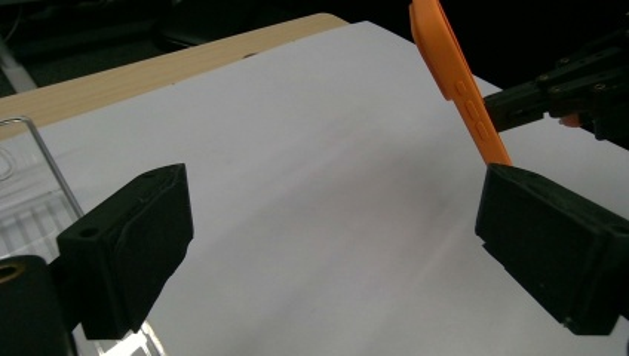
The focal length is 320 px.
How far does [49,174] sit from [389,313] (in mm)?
299

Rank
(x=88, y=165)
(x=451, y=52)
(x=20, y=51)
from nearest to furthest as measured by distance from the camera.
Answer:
(x=451, y=52), (x=88, y=165), (x=20, y=51)

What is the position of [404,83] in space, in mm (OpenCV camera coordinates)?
(131, -137, 468)

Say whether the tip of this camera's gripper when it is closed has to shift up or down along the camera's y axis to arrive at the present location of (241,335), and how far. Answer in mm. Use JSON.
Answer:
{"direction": "down", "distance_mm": 103}

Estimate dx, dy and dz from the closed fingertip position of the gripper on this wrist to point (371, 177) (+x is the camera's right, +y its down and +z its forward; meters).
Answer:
(0.049, -0.003, 0.219)

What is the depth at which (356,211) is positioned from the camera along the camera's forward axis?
0.299m

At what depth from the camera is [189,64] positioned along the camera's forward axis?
0.450m

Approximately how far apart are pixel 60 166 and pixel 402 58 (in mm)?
477

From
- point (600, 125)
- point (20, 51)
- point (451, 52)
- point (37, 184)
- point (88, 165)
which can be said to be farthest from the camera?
point (20, 51)

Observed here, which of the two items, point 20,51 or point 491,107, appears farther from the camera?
point 20,51

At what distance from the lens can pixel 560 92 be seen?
8.21 inches

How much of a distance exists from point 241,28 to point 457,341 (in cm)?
78.7

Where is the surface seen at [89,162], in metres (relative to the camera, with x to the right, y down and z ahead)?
(-0.202, -0.014, 0.287)

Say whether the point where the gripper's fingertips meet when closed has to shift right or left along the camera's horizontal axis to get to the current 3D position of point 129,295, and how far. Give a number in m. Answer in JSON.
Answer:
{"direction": "left", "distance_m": 0.048}

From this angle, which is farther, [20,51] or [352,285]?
[20,51]

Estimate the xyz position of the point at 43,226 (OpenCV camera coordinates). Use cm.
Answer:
(-20.2, 3.6, 23.9)

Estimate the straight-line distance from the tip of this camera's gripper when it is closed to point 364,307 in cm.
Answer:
16.1

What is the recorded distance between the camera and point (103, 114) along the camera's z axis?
0.329 m

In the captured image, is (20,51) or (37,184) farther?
(20,51)

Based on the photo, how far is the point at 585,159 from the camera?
1.360 ft

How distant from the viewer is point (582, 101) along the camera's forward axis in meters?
0.201

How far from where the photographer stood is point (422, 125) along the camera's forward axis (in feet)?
1.333

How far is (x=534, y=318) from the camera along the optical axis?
255mm

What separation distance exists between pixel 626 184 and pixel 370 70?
355mm

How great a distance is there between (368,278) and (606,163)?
38.4cm

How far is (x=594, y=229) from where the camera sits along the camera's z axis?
0.063 meters

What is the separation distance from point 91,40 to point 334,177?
176.2cm
